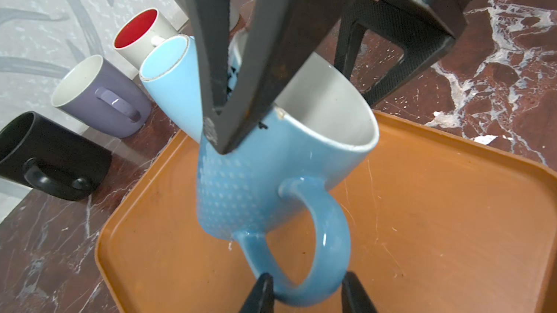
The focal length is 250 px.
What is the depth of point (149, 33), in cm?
35.0
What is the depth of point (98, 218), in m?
0.33
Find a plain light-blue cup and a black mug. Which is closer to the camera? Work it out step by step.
Plain light-blue cup: at (315, 135), depth ≈ 9.1 cm
Black mug: at (36, 153), depth ≈ 29.4 cm
Depths: 9.1 < 29.4
Answer: plain light-blue cup
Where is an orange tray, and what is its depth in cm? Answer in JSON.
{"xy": [466, 220], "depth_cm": 18.0}
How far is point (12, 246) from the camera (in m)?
0.36
